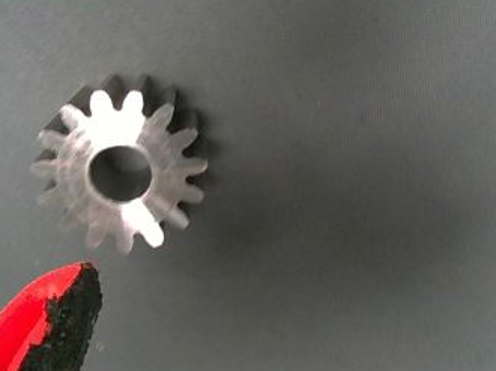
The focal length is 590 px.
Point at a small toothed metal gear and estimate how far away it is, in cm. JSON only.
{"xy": [111, 126], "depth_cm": 13.8}
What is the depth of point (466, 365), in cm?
19.9
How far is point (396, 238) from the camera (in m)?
0.182
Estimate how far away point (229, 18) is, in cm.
15.7
